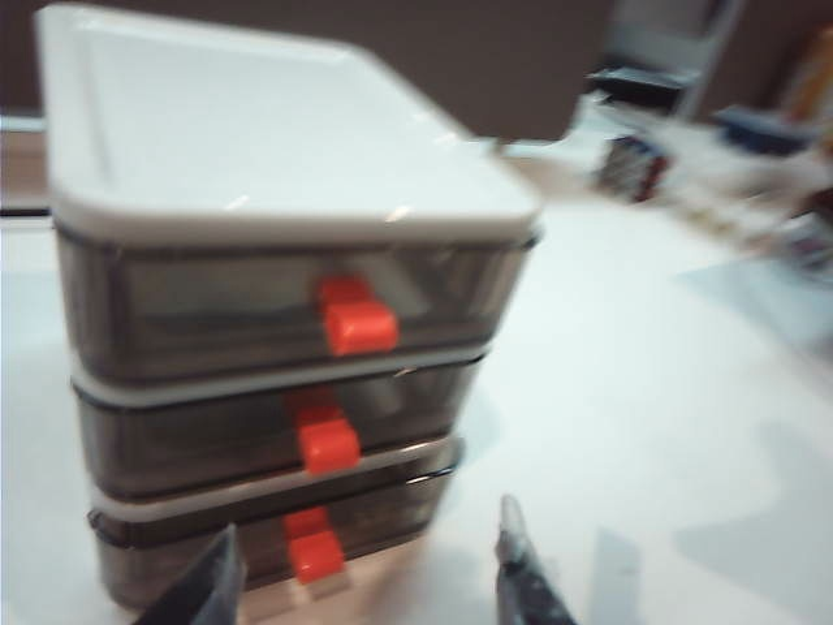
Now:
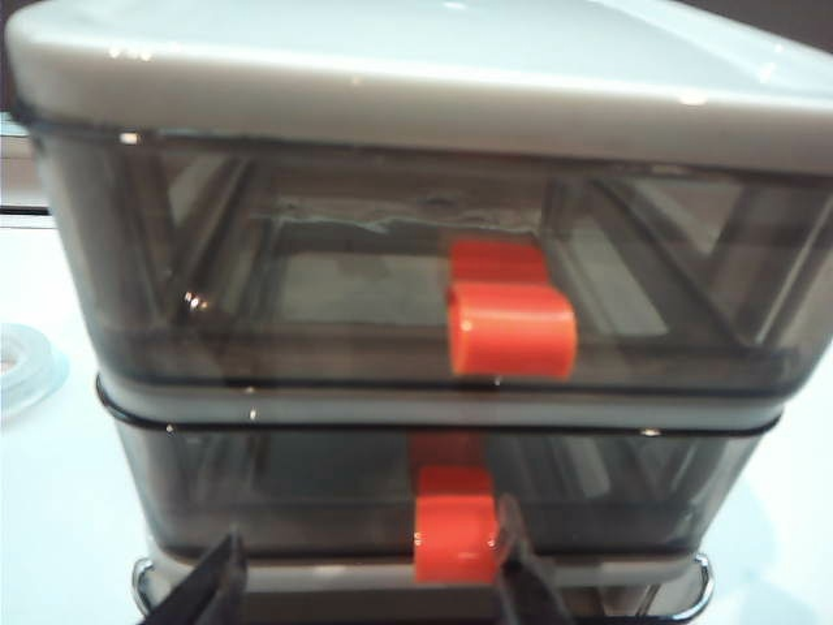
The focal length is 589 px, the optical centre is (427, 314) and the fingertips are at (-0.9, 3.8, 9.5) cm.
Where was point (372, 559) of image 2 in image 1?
[262, 473]
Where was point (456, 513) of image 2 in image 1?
[329, 433]
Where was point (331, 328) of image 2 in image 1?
[243, 332]
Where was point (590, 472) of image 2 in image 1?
[386, 397]
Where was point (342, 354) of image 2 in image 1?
[249, 346]
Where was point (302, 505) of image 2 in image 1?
[217, 449]
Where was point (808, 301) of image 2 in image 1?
[497, 288]
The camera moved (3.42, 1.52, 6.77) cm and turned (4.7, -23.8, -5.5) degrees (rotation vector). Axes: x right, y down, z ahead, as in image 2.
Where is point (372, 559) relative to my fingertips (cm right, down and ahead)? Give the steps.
Same point in image 1: (262, 473)
Lens distortion: small
With the camera's turn undone = (262, 473) rotated by (-4.7, 23.8, 5.5) degrees = (493, 516)
Parallax in x = 493 − 372 = 121 px
Pixels from centre = 493 − 427 = 66 px
Depth = (focal length × move right − pixels from centre × move ahead) ÷ parallax = (589 × 3.42 − 66 × 6.77) ÷ 121 = (2014.38 − 446.82) ÷ 121 = 1567.56 ÷ 121 = 13.0 cm
Right of the camera = (x − centre x) × depth ÷ focal length = (372 − 427) × 13.0 ÷ 589 = -1.2 cm
Down from the camera = (y − centre y) × depth ÷ focal length = (559 − 314) × 13.0 ÷ 589 = 5.4 cm
From the fingertips = (right, down, depth) − fingertips = (-1.2, 5.4, 13.0) − (-0.9, 3.8, 9.5) = (-0.3, 1.6, 3.5) cm
Between the fingers? no
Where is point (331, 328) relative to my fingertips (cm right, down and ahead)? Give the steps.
Same point in image 1: (243, 332)
Lens distortion: small
With the camera's turn undone = (243, 332) rotated by (-4.7, 23.8, 5.5) degrees = (490, 374)
Parallax in x = 490 − 331 = 159 px
Pixels from centre = 490 − 427 = 63 px
Depth = (focal length × move right − pixels from centre × move ahead) ÷ parallax = (589 × 3.42 − 63 × 6.77) ÷ 159 = (2014.38 − 426.51) ÷ 159 = 1587.87 ÷ 159 = 10.0 cm
Right of the camera = (x − centre x) × depth ÷ focal length = (331 − 427) × 10.0 ÷ 589 = -1.6 cm
Down from the camera = (y − centre y) × depth ÷ focal length = (328 − 314) × 10.0 ÷ 589 = 0.2 cm
From the fingertips = (right, down, depth) − fingertips = (-1.6, 0.2, 10.0) − (-0.9, 3.8, 9.5) = (-0.7, -3.6, 0.5) cm
Between the fingers? no
